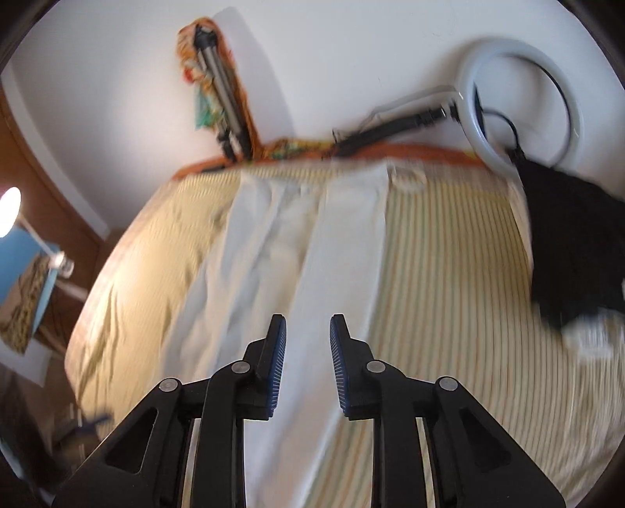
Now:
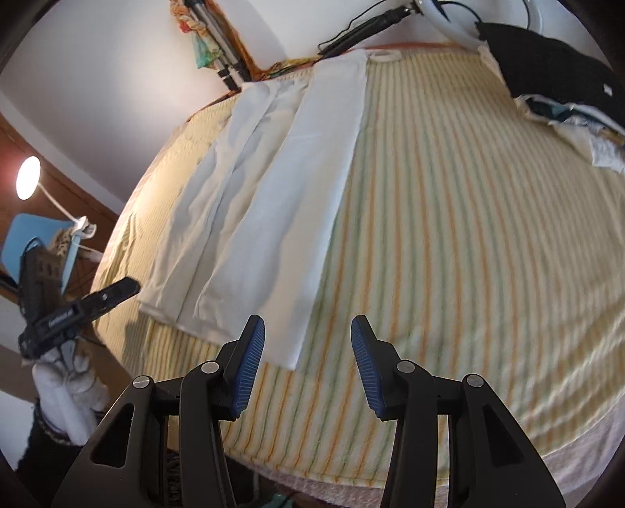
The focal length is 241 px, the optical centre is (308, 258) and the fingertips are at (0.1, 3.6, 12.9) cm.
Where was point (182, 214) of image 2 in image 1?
[174, 355]
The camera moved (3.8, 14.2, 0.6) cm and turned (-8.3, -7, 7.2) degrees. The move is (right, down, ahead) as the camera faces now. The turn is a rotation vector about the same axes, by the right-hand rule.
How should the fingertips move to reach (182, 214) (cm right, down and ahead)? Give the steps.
In image 1: (174, 355)
Lens distortion: too large to triangulate
Depth by eye ≈ 25.3 cm
Right of the camera ≈ -14.8 cm
Down from the camera ≈ -5.2 cm
From the fingertips = (right, down, depth) − fingertips = (-14.8, -5.2, 25.3) − (0.1, 3.6, 12.9) = (-14.9, -8.8, 12.4) cm
Is that point where the fingertips would close? no
